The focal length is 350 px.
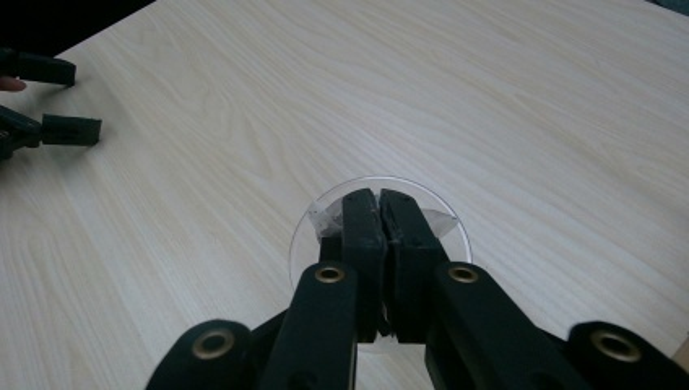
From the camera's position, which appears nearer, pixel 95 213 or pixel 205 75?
pixel 95 213

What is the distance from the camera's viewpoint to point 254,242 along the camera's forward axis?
24.6 centimetres

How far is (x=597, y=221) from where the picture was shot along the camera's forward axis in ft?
0.747

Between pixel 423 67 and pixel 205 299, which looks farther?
pixel 423 67

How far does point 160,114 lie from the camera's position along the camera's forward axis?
317mm

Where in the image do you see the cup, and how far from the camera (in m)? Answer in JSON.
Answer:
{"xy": [457, 244], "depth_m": 0.230}

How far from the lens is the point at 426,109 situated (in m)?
0.286

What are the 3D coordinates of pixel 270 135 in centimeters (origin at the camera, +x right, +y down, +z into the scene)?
(-6.0, -4.8, 29.1)

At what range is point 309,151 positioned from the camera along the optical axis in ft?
0.914

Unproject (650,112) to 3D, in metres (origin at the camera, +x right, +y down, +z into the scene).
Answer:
(0.230, -0.061, 0.262)

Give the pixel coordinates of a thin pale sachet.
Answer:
[325, 221]

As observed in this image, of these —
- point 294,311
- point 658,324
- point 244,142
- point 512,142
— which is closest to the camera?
point 294,311

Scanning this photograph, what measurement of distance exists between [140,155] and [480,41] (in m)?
0.313

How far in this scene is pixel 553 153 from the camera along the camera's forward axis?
25.5 cm

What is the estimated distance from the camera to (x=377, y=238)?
8.4 cm

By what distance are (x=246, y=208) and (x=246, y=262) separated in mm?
41

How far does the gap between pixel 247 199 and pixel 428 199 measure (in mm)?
132

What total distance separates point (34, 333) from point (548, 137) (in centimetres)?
38.3

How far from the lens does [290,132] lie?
290mm
